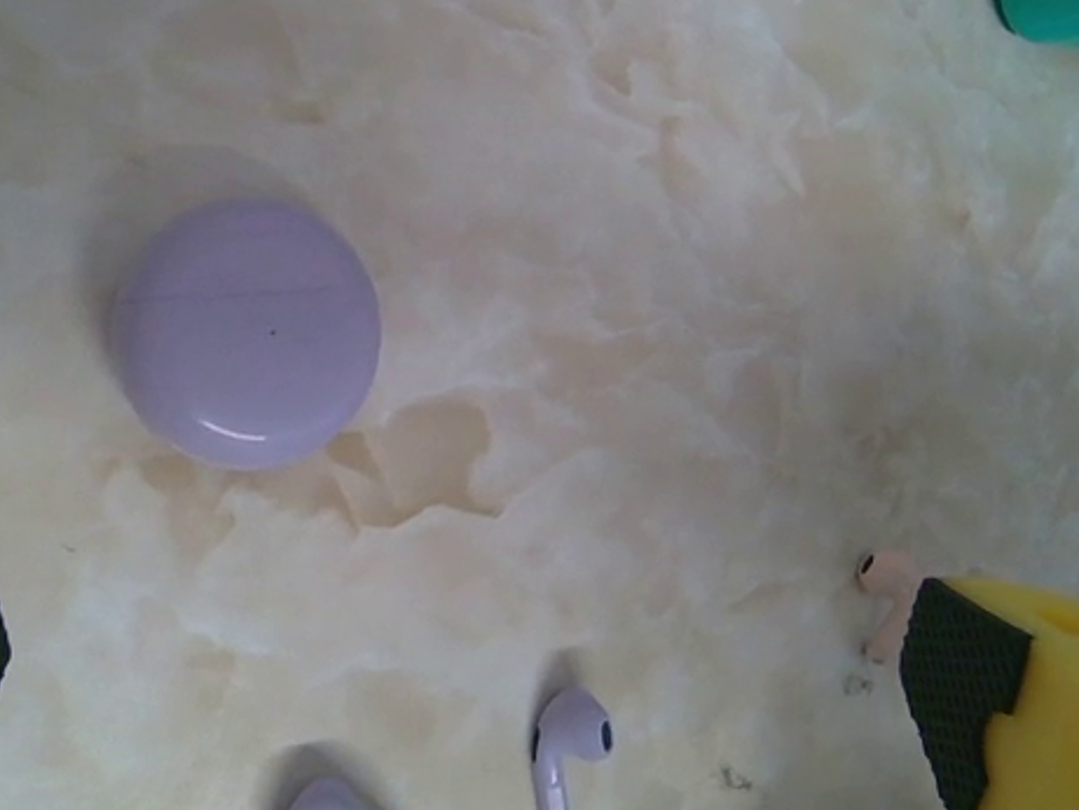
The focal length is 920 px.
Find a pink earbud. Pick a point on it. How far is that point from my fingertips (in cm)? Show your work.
Where the fingertips would meet: at (453, 617), depth ≈ 9.4 cm
Pink earbud: at (890, 572), depth ≈ 27.6 cm
Forward = object depth - fingertip depth = 27.6 - 9.4 = 18.2 cm
Right of the fingertips ≈ 13.4 cm
Down from the fingertips ≈ 5.4 cm
Distance = √(forward² + right² + down²) = √(18.2² + 13.4² + 5.4²) = 23.2 cm
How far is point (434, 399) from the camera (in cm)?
20.2
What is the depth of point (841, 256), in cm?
27.7
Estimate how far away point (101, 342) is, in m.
0.168
